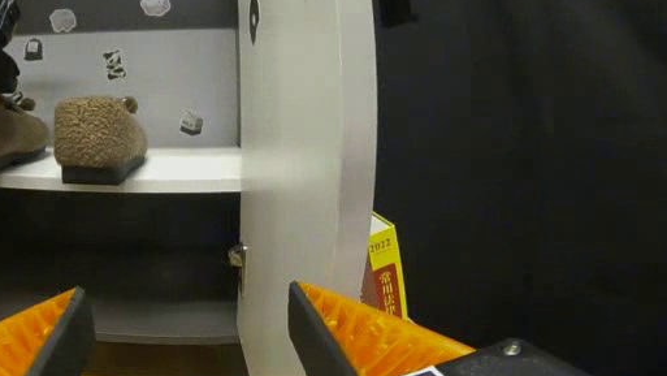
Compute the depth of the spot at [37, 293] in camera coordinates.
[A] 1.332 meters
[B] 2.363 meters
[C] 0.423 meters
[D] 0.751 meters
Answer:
C
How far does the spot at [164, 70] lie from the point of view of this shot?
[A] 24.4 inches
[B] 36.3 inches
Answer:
A
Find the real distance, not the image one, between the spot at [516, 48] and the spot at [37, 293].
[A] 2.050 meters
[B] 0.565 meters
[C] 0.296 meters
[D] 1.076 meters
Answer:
D
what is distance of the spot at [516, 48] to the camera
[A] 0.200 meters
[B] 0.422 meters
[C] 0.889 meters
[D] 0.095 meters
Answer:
C
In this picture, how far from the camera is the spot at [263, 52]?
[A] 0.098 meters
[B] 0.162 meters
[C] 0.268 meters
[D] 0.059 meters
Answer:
C
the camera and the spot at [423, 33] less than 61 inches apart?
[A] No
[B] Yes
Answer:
B
